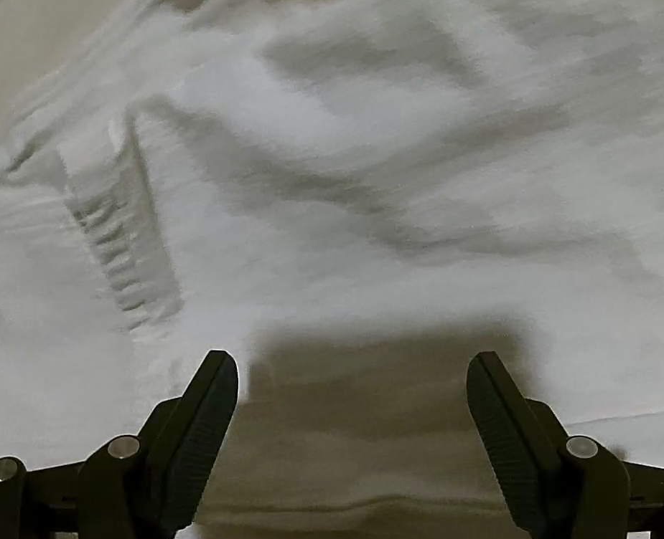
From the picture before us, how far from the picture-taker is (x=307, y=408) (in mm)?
165

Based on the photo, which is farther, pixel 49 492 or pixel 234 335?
pixel 234 335

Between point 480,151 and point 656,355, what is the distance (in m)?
0.10

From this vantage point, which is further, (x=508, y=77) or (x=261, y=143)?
(x=261, y=143)

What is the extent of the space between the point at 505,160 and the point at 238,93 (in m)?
0.10

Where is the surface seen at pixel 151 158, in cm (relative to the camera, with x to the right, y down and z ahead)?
(-7.5, -4.5, 16.8)

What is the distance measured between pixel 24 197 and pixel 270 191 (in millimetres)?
179

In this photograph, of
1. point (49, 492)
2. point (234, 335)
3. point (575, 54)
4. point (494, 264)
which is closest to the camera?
point (49, 492)

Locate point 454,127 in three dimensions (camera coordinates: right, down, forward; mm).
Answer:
(39, -45, 133)

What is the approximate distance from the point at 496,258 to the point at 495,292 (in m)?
0.01

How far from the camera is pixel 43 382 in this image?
0.21 m

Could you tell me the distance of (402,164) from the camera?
0.14 metres

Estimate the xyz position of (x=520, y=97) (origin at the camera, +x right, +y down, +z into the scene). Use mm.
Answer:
(59, -53, 122)

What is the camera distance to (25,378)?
213 mm

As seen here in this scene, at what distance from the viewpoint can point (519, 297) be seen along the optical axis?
0.458 feet

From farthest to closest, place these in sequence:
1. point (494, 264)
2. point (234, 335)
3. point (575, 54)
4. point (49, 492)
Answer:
1. point (234, 335)
2. point (494, 264)
3. point (575, 54)
4. point (49, 492)

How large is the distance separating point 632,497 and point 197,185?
17.2 cm

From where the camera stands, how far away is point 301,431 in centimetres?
16.5

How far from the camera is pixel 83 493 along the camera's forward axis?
0.06 m

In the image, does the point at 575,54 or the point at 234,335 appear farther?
the point at 234,335

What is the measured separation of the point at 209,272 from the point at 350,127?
0.266 ft

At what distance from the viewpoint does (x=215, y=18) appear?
0.540ft

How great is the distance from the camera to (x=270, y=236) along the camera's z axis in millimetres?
166
